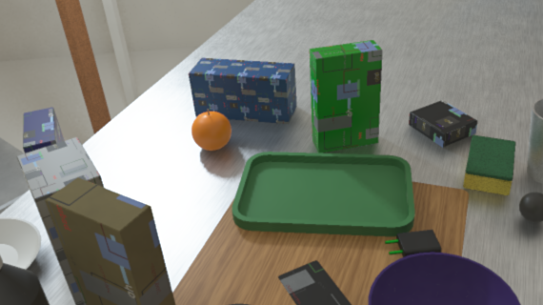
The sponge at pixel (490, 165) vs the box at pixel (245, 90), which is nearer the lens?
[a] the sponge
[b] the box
[a]
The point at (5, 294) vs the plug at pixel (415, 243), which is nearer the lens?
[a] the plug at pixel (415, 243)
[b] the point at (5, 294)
[b]
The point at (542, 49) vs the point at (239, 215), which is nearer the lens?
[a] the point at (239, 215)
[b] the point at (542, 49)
[a]
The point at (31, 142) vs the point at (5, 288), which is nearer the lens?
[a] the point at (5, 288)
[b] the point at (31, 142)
[a]
